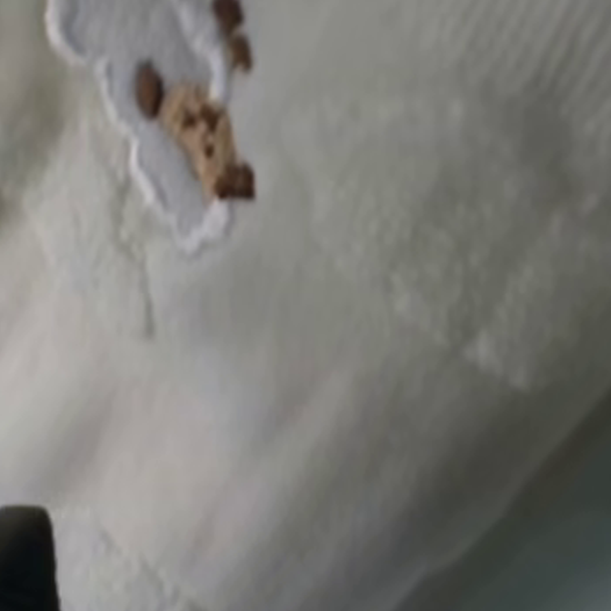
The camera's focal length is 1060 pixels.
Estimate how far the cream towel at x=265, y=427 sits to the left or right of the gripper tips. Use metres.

left: 0.01 m

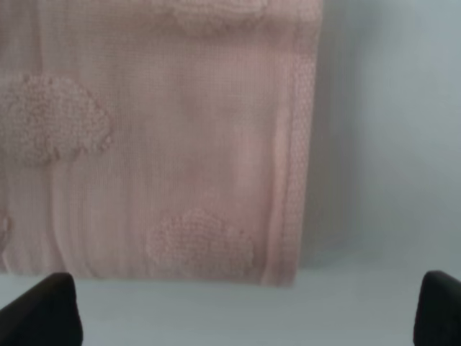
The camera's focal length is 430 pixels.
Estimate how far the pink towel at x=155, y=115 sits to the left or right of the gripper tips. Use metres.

left: 0.03 m

